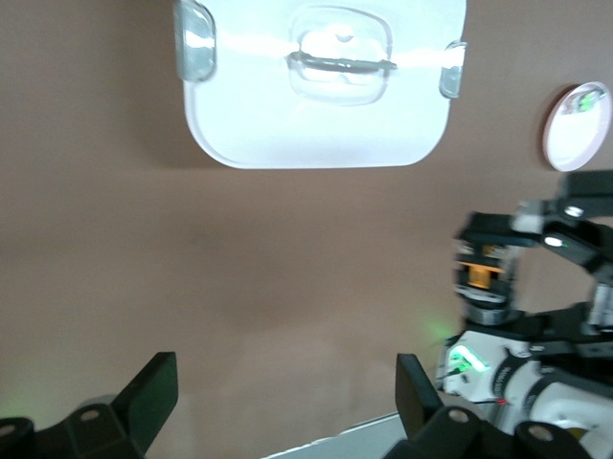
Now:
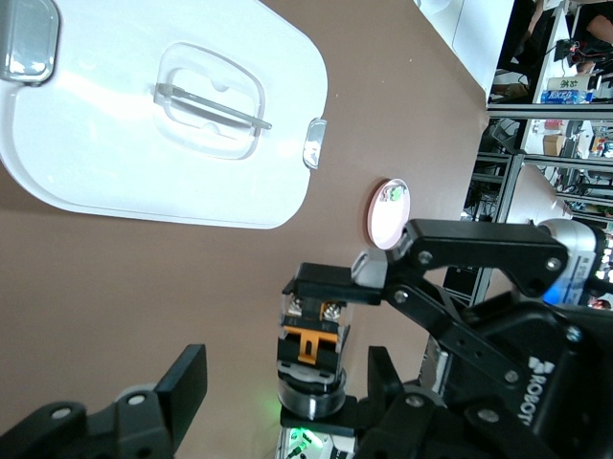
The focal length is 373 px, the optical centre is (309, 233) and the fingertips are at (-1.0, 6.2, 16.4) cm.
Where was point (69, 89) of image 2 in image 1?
[228, 76]
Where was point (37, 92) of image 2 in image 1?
[208, 84]
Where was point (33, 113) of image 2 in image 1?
[207, 101]
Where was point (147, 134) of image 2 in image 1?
[288, 97]
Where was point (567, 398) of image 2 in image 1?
out of view
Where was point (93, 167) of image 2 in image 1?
[251, 133]
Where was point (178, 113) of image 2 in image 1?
[311, 72]
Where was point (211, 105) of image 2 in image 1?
[335, 61]
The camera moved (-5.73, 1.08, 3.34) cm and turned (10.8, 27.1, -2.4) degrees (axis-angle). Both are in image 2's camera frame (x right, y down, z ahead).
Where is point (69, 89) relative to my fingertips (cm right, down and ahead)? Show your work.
In image 1: (228, 76)
Lens distortion: small
Without the rotation = (228, 76) rotated by (-10.8, -27.1, 2.4) degrees = (25, 119)
Parallax in x = 25 − 69 = -44 px
Pixels from centre = 25 − 309 = -284 px
Depth = (focal length × move right − pixels from centre × move ahead) ÷ parallax = (373 × (-5.73) − (-284) × 3.34) ÷ (-44) = (-2137.29 − (-948.56)) ÷ (-44) = -1188.73 ÷ (-44) = 27.0 cm
Right of the camera ≈ -17.6 cm
Down from the camera ≈ -10.6 cm
Offset = (right, down, depth) − fingertips = (-17.6, -10.6, 27.0) − (-1.0, 6.2, 16.4) = (-16.6, -16.8, 10.6) cm
Would the fingertips close on that exact spot? no
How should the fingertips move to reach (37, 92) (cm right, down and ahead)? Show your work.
In image 1: (208, 84)
Lens distortion: small
Without the rotation = (208, 84) rotated by (-10.8, -27.1, 2.4) degrees = (-6, 123)
Parallax in x = -6 − 37 = -43 px
Pixels from centre = -6 − 309 = -315 px
Depth = (focal length × move right − pixels from centre × move ahead) ÷ parallax = (373 × (-5.73) − (-315) × 3.34) ÷ (-43) = (-2137.29 − (-1052.1)) ÷ (-43) = -1085.19 ÷ (-43) = 25.2 cm
Right of the camera ≈ -18.6 cm
Down from the camera ≈ -9.7 cm
Offset = (right, down, depth) − fingertips = (-18.6, -9.7, 25.2) − (-1.0, 6.2, 16.4) = (-17.6, -15.9, 8.8) cm
Would the fingertips close on that exact spot? no
